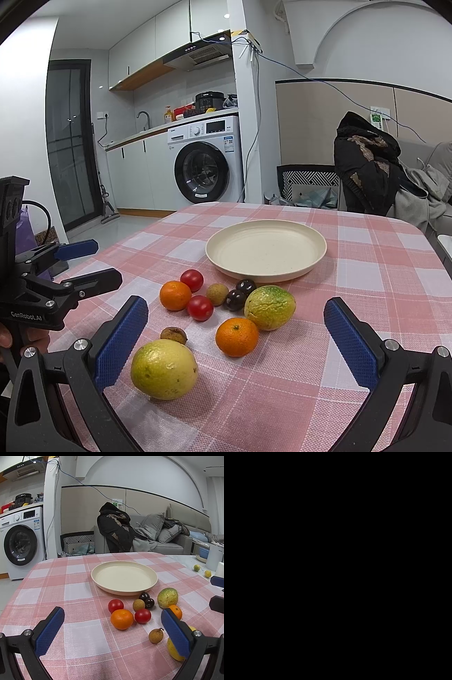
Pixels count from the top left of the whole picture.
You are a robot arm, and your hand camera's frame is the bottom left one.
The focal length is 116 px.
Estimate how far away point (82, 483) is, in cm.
131.0
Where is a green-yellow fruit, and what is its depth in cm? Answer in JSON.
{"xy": [167, 597], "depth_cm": 21.9}
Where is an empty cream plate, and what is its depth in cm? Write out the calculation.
Pixel: (124, 579)
Edges: (91, 576), (157, 580)
Size in the image = √((157 - 91)² + (580 - 576)²) = 66 px
Physical size ≈ 19.2 cm
Depth = focal length · physical size / size in the image = 116 · 19.2 / 66 = 33.7 cm
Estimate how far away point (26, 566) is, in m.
1.070
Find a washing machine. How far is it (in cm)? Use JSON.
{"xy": [21, 541], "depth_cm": 106.0}
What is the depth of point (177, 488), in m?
1.691
